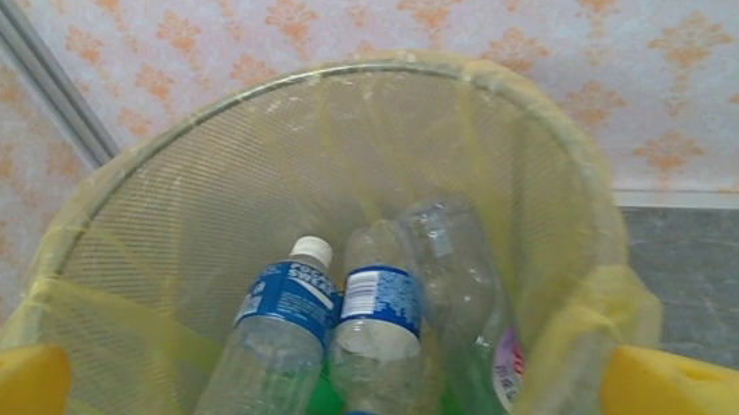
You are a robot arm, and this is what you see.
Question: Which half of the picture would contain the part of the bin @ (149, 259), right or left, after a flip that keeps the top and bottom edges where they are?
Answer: Right

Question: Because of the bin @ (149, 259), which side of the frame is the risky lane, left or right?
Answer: Left

